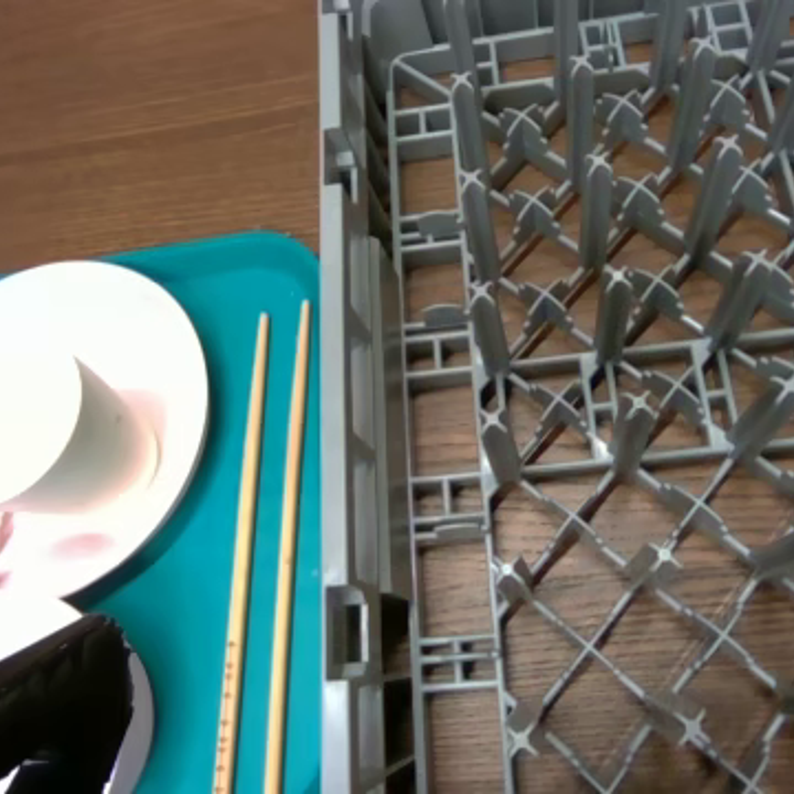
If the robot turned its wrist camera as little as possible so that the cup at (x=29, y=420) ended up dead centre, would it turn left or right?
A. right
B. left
B. left
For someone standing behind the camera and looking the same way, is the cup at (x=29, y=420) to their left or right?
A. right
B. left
B. left
